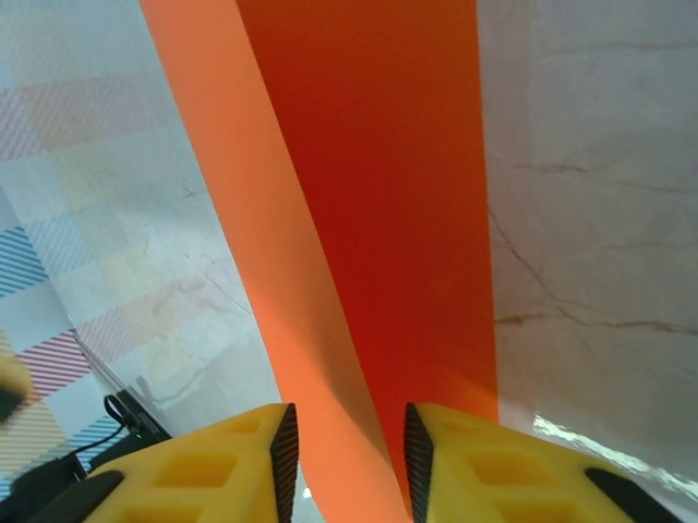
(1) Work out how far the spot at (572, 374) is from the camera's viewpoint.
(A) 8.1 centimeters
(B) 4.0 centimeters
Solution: A
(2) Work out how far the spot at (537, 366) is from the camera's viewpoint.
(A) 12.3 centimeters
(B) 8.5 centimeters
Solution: B
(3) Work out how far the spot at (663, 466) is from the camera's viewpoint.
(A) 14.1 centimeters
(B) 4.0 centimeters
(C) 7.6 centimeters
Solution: C
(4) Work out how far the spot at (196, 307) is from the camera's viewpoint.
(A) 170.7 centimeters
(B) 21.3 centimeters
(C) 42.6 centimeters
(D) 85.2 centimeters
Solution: B
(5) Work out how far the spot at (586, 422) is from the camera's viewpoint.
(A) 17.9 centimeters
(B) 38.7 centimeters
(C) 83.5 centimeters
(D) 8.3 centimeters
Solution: D
